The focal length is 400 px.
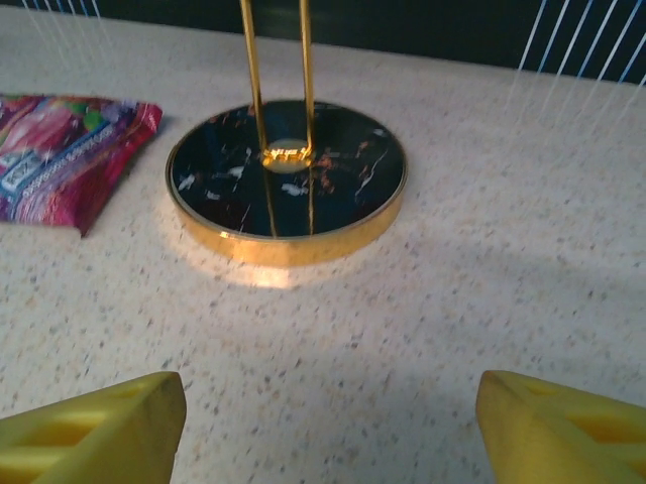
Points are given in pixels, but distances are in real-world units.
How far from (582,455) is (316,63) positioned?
411 mm

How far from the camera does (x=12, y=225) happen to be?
24.0 centimetres

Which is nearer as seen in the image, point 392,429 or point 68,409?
point 68,409

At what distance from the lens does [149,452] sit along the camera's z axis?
78 millimetres

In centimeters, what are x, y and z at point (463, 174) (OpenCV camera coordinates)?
(9.8, -5.0, 27.6)

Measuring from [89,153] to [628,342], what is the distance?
0.319 metres

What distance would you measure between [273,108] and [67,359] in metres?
0.209

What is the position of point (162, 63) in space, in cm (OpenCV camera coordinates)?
(-16.6, -18.7, 40.1)

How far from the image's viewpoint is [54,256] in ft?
0.733

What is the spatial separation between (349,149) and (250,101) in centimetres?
13.5

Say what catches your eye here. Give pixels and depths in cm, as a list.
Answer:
- gold rack (285, 182): 23.8 cm
- snack packet (61, 151): 24.1 cm

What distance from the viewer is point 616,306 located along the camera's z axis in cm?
20.3

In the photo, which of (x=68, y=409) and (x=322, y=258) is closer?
(x=68, y=409)

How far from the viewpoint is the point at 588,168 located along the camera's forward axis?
283 mm

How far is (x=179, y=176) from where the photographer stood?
0.794 feet

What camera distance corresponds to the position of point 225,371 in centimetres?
17.8

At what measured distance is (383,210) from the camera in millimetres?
222

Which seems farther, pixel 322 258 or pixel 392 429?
pixel 322 258
